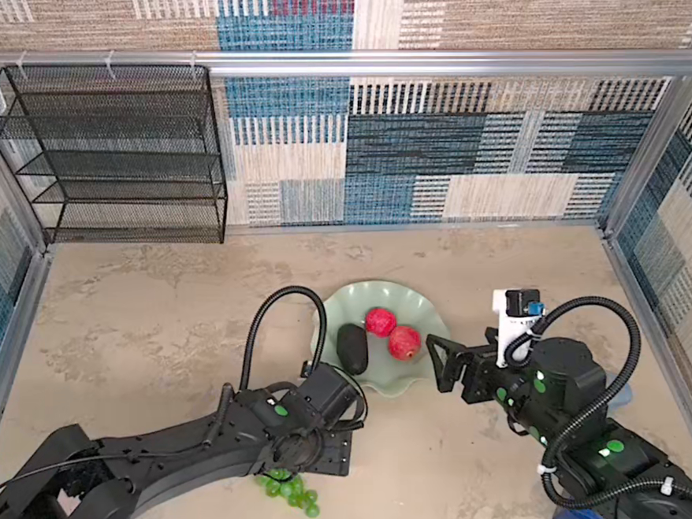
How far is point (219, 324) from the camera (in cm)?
108.9
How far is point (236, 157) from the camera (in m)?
1.14
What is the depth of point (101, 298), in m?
1.14
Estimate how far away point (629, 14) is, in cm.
93.4
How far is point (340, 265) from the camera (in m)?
1.18
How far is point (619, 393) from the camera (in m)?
0.58
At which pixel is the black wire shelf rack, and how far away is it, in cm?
(99, 153), 112.4 cm
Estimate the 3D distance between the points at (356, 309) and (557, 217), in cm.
53.0
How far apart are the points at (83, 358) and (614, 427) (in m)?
0.83
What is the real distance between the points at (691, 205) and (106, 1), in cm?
100.9
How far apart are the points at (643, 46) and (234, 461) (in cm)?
93.0
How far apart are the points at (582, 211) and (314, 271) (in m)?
0.58
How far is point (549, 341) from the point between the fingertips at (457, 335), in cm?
18.6
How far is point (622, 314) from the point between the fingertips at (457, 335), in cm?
22.5
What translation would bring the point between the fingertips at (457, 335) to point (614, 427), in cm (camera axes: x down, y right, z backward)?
8.2, 11.7, 18.1
